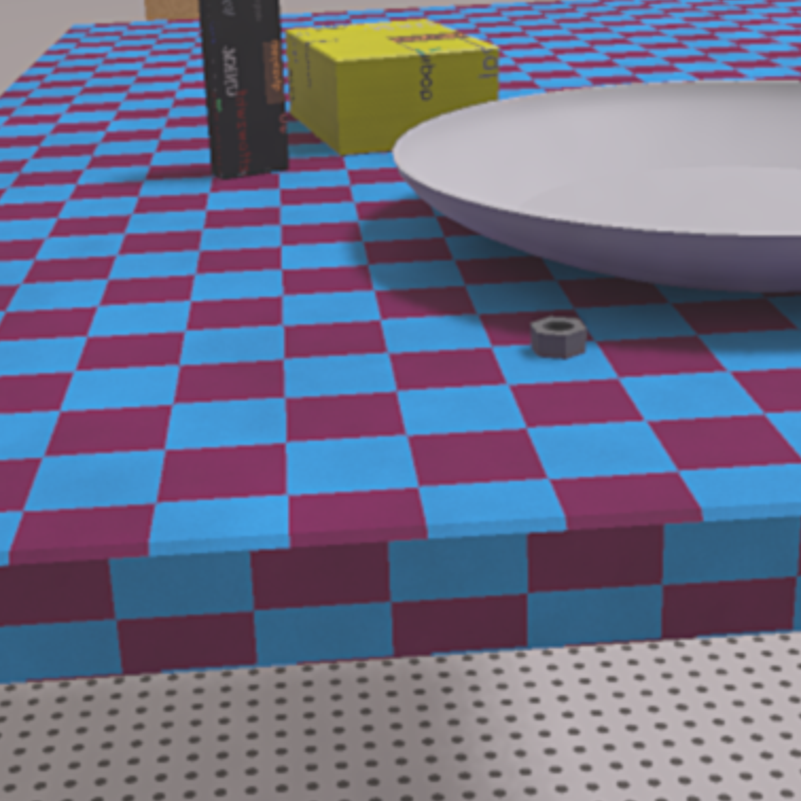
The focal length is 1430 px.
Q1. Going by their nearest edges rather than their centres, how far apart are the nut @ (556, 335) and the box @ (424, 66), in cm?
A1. 24.5 centimetres.

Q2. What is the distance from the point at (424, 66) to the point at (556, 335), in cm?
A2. 26.4 centimetres.

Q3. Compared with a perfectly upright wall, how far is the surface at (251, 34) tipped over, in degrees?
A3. 0 deg.

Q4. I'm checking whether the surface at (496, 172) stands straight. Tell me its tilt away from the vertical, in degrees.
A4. 63 deg.

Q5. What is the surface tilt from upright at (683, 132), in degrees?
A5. 61 deg.

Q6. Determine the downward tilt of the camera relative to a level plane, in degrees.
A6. 22 deg.

